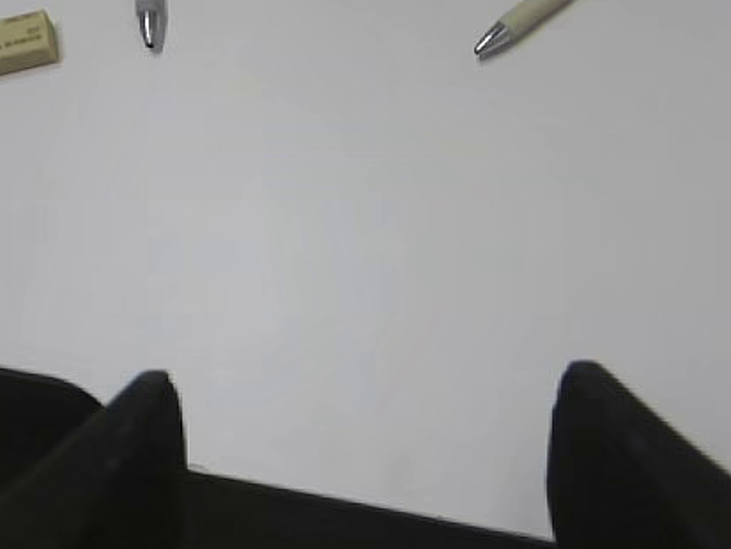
Question: What margin of depth does the spot at (115, 27) have over the spot at (369, 316) in centimetres? Use a full sentence.
Answer: Along the viewing axis, the spot at (115, 27) lies beyond the spot at (369, 316) by 5.6 cm.

Question: is the spot at (487, 179) closer than 50 cm to the camera
True or false?
Answer: true

Question: Depth order question: does the spot at (657, 386) come after the spot at (252, 38) going away from the camera? True or false?
Answer: false

Question: Checking: how far is the spot at (172, 201) from my camera right now in centimetres? Use a full sentence.
Answer: The photo places the spot at (172, 201) at a depth of 36.0 cm.

Question: how far away is the spot at (96, 69) from the camera in this shot
Use centimetres. Use a full sentence.
Answer: From the lens, the spot at (96, 69) is about 38.5 cm away.

Question: Tell me the distance between the spot at (172, 201) and the spot at (487, 179). Use centimetres. Use a full sentence.
Answer: The direct distance between the spot at (172, 201) and the spot at (487, 179) works out to 13.0 cm.

Question: how far is it the spot at (657, 386) to the spot at (369, 316)
Use centimetres. Use a full sentence.
Answer: The distance from the spot at (657, 386) to the spot at (369, 316) is 11.0 cm.

